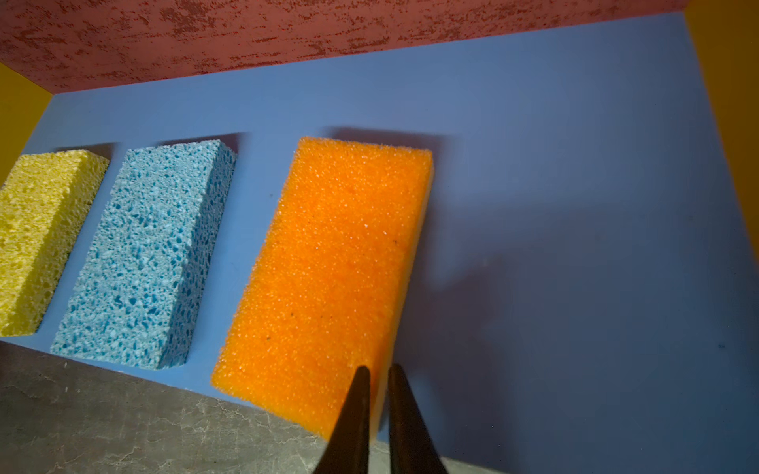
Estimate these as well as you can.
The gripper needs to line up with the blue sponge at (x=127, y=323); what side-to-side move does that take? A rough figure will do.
For the fingers to line up with the blue sponge at (x=127, y=323), the hand should shift 5 in left.
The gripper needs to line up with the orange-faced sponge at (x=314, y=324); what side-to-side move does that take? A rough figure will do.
For the fingers to line up with the orange-faced sponge at (x=314, y=324), the hand should shift 1 in left.
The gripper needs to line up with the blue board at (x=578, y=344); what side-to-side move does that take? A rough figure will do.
For the fingers to line up with the blue board, the hand should shift 3 in right.
